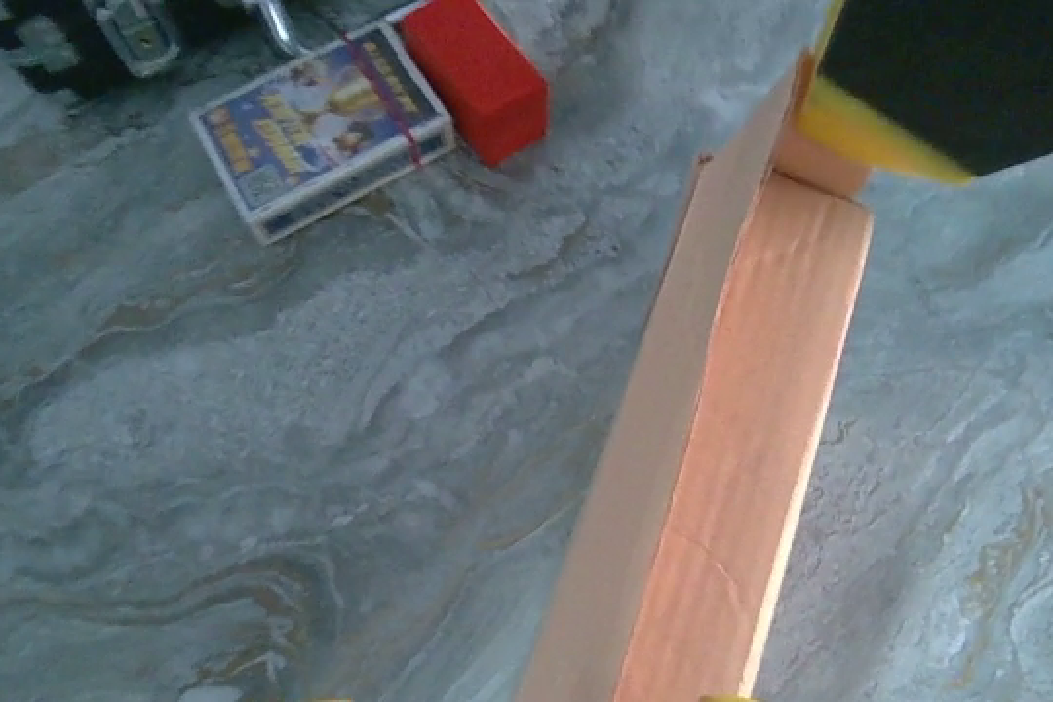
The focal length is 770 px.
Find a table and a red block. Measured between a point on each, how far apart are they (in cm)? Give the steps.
Table: at (172, 472), depth: about 27.8 cm
Red block: at (480, 73), depth: about 28.6 cm
Difference in the image plane: about 18.7 cm
Depth difference = 28.6 - 27.8 = 0.8 cm
Total distance = sqrt(difference in the image plane^2 + depth difference^2) = sqrt(18.7^2 + 0.8^2) = 18.7 cm
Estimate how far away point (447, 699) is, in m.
0.252
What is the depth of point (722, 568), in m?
0.162
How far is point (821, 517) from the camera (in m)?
0.263
